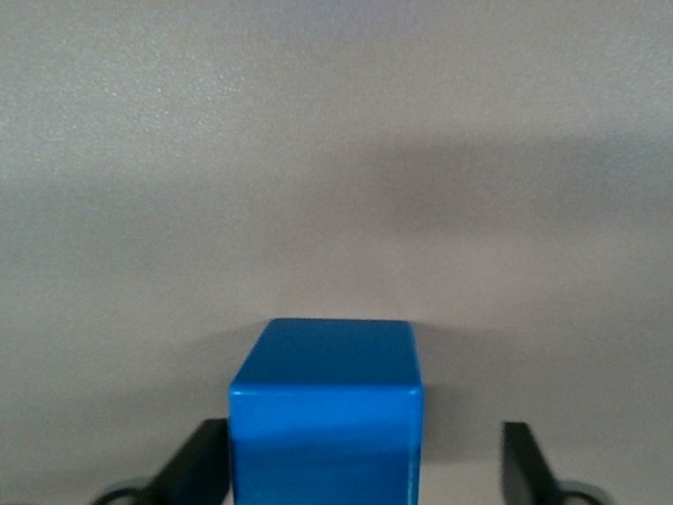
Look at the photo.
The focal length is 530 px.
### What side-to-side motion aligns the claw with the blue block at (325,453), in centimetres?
1.0 centimetres to the left

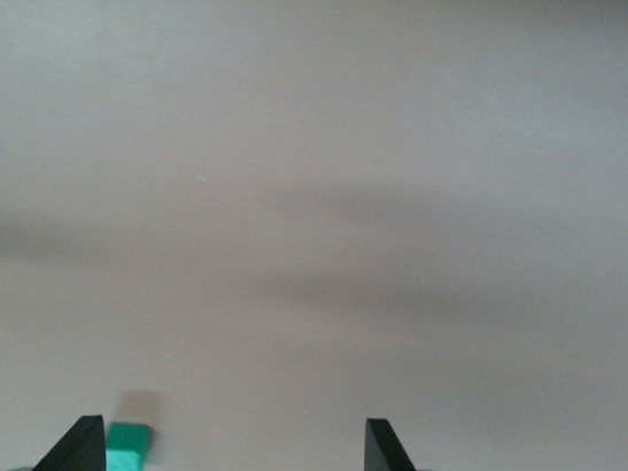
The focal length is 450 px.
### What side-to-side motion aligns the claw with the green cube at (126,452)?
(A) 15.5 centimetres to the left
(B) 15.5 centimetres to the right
A

